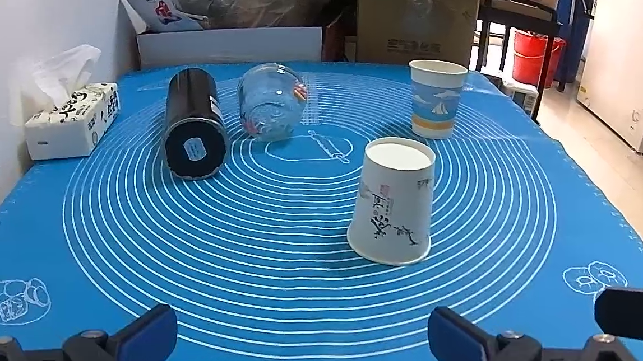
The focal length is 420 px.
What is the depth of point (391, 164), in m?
0.280
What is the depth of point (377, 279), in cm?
30.0
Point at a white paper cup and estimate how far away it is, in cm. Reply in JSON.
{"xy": [388, 230], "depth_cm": 29.9}
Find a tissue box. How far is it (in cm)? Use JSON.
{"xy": [65, 132], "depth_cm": 43.1}
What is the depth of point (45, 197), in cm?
38.5
